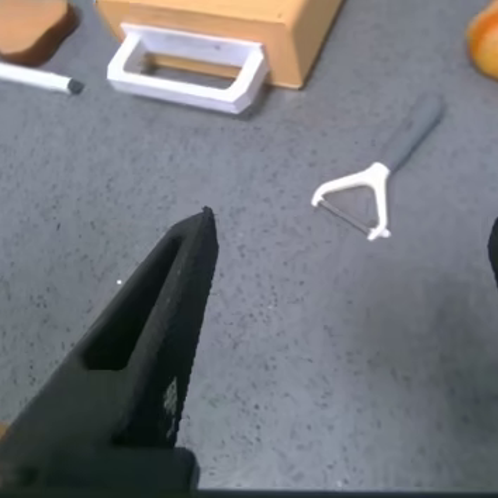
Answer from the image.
the white handle located at [149, 40], width
In cm, please. Leave out the unit. Answer: 6.5
